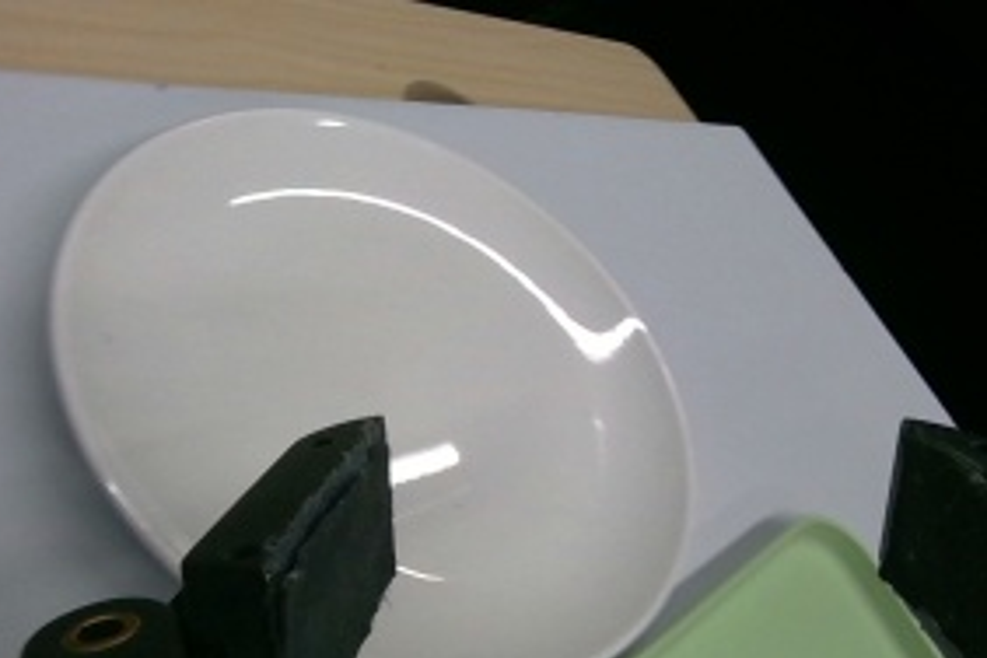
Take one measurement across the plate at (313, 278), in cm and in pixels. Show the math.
Real span ≈ 19.6 cm
Edges: (73, 217), (673, 572)
Span in the image = √((673 - 73)² + (572 - 217)²) = 697 px
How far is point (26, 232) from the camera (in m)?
0.195
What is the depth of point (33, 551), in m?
0.162
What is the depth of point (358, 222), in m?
0.267
